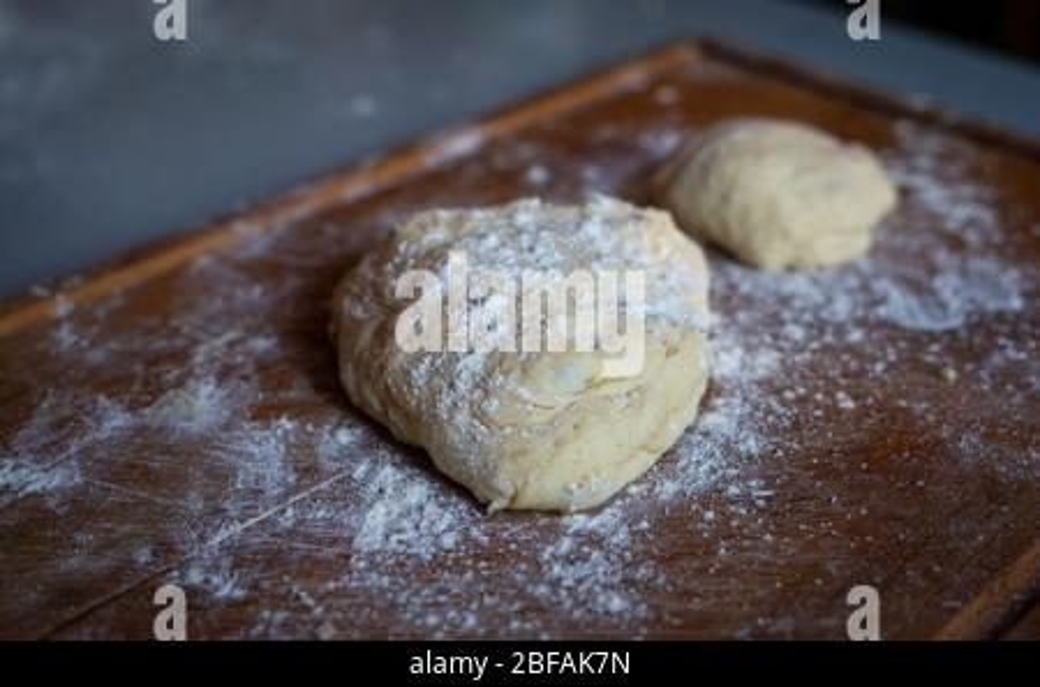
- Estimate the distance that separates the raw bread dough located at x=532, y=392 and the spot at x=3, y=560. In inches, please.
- Just about 8.6 in.
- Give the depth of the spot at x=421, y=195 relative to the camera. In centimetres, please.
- Depth: 90.4 cm.
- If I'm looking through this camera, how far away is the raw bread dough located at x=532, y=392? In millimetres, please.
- The depth is 685 mm.
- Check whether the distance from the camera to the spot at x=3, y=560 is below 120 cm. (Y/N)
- Y
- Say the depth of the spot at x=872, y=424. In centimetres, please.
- 73.6 cm from the camera.
